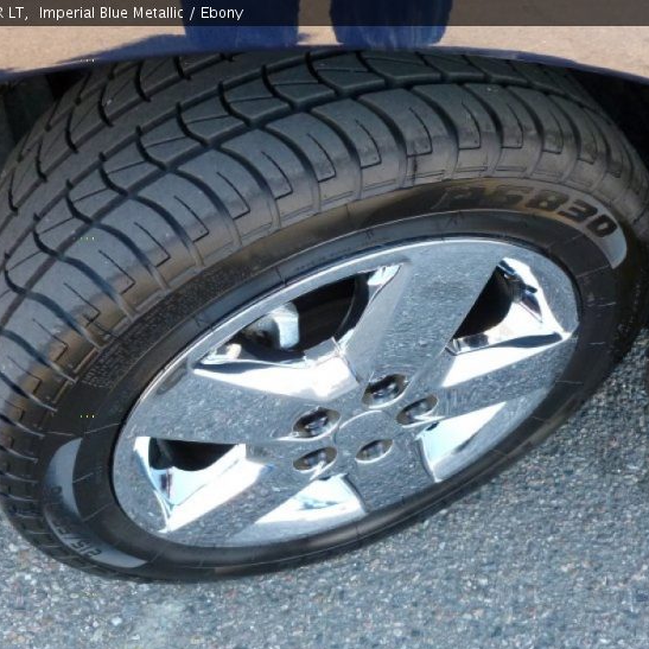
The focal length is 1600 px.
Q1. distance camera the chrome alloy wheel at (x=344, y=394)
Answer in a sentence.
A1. The depth is 1.44 m.

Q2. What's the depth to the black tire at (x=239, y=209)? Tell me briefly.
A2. Around 1.25 m.

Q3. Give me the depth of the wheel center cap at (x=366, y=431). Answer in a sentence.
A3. Its depth is about 1.50 m.

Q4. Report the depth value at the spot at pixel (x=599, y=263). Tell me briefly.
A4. Estimated at 1.41 m.

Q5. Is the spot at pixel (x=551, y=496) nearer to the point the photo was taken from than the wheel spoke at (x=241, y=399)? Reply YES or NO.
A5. NO

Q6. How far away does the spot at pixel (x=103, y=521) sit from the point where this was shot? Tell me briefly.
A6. Approximately 1.47 m.

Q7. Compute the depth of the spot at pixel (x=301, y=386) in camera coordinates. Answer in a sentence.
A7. I'd say 1.42 m.

